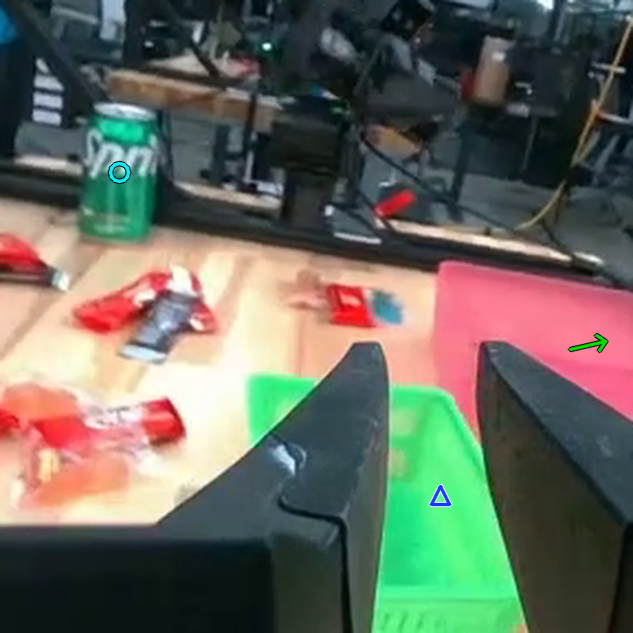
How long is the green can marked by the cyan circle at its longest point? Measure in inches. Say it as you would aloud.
five inches
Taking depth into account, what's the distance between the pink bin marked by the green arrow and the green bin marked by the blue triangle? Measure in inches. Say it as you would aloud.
twelve inches
